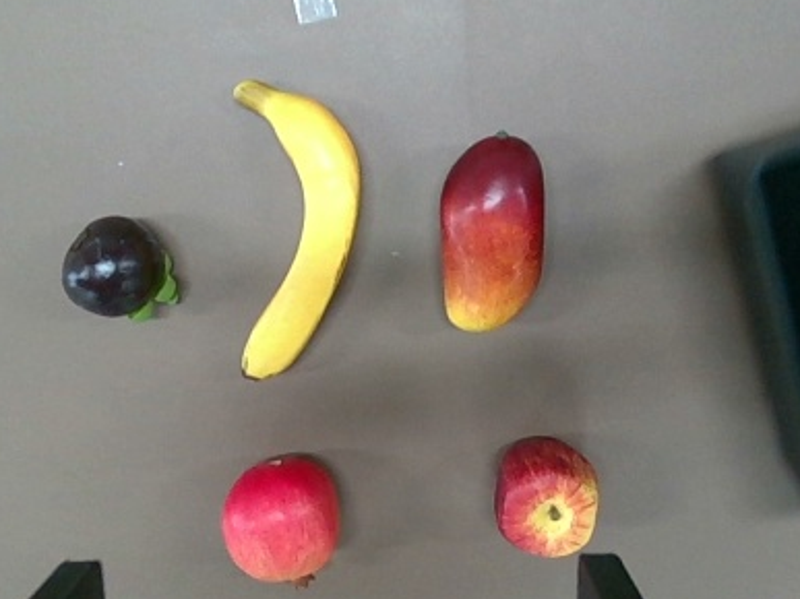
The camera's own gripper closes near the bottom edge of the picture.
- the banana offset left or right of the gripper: 3 cm to the left.
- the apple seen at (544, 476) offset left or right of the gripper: 10 cm to the right.
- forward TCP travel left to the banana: 33 cm.
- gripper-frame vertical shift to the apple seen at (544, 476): 9 cm down.
